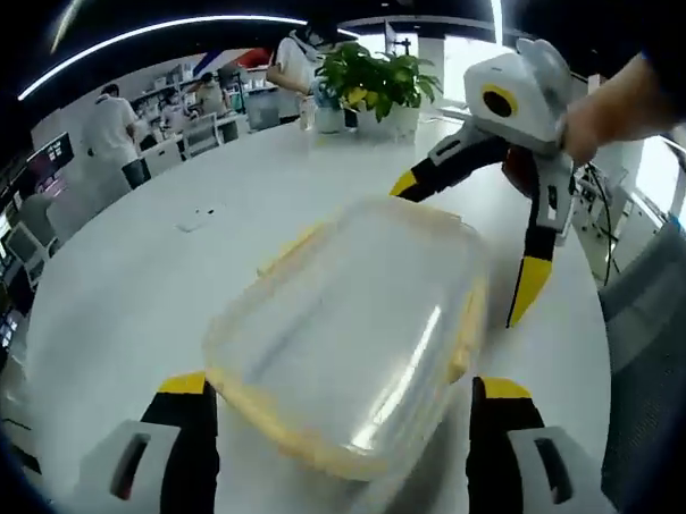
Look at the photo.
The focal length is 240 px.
Looking at this photo, what's the depth of the spot at pixel x=187, y=102? Answer: around 108.9 inches
ok so the spot at pixel x=225, y=81 and the spot at pixel x=200, y=345, which one is further away from the camera in this shot Answer: the spot at pixel x=225, y=81
Tell me the distance from the viewpoint to the spot at pixel x=403, y=103. Answer: around 23.7 inches
